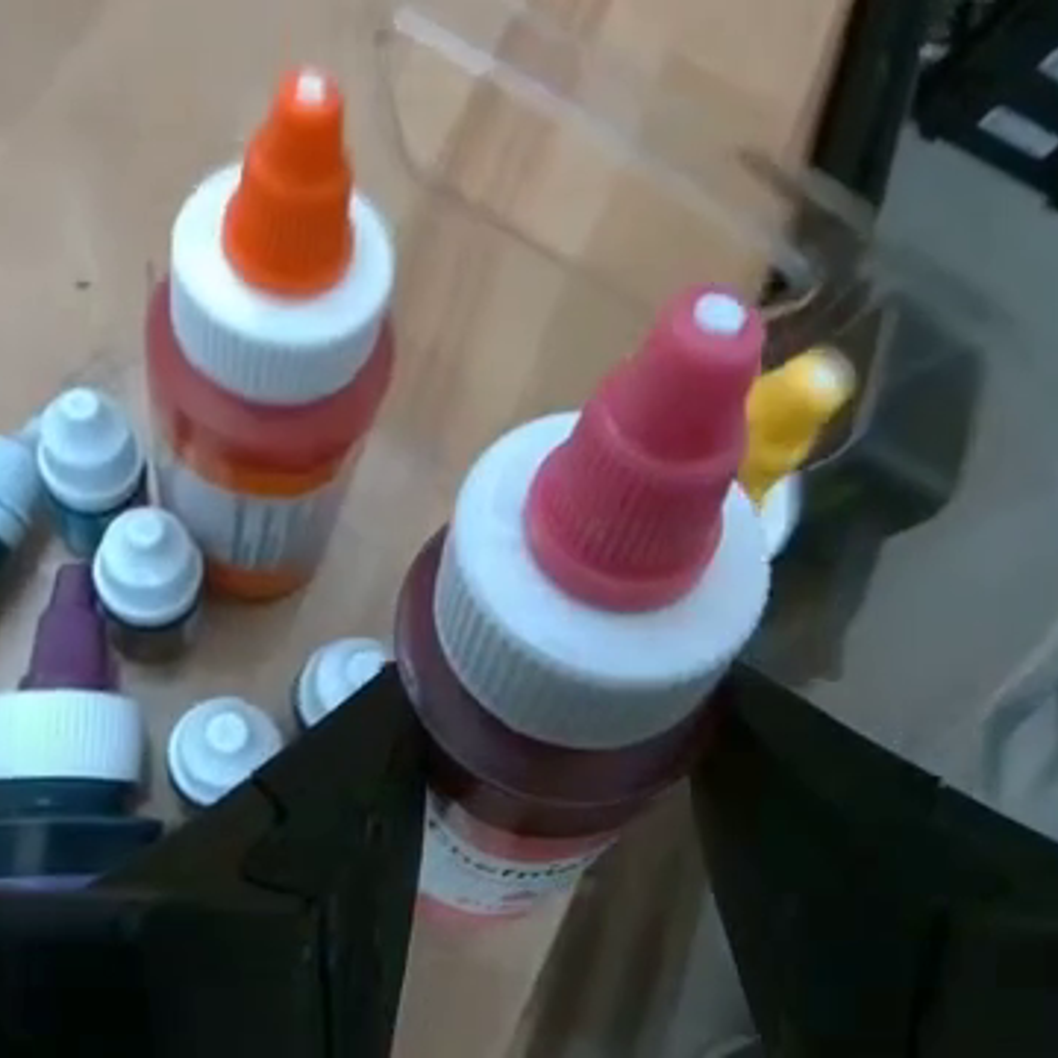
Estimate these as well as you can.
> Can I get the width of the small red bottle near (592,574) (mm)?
27
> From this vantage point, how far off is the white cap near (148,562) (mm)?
150
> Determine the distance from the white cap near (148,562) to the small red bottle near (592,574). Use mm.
93
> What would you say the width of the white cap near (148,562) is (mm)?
17
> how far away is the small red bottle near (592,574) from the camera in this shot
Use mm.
77
